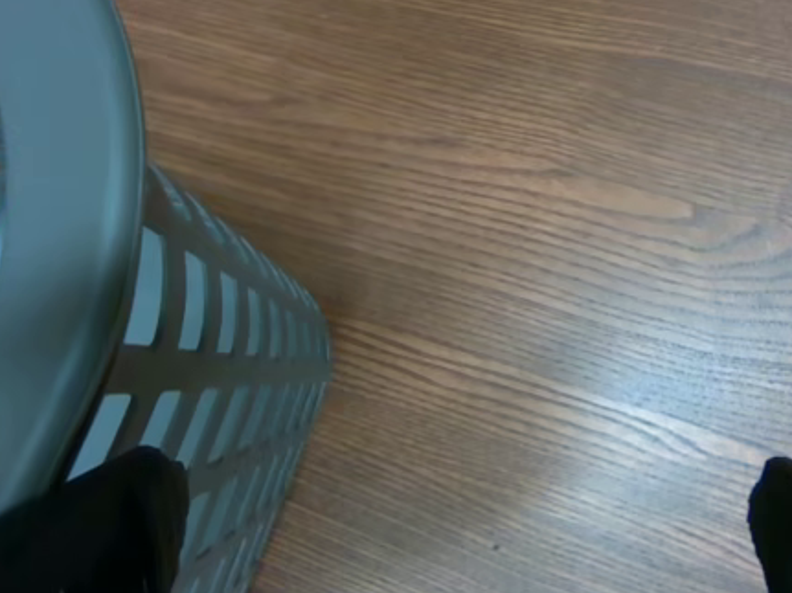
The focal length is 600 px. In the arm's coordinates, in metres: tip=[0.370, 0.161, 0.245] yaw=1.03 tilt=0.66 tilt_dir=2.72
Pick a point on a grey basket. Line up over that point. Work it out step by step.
Grey basket: at (70, 290)
Spot straight below the gripper: (499, 418)
Gap right in the image ≈ -0.050 m
Gap up in the image ≈ 0.027 m
Image right, in the arm's axes = (cos(yaw), sin(yaw)) = (cos(1.03), sin(1.03)) = (0.515, 0.857)
Image up, in the arm's axes = (-sin(yaw), cos(yaw)) = (-0.857, 0.515)
Move = gap right × image right + gap up × image up = -0.050 × (0.515, 0.857) + 0.027 × (-0.857, 0.515) = (-0.049, -0.029) m
New position = tip + move = (0.370, 0.161) + (-0.049, -0.029) = (0.321, 0.132) m
Length of the move = √((-0.049)² + (-0.029)²) = 0.057 m
Lined up already (within 0.02 m)? 0.057 ≥ 0.02, so no
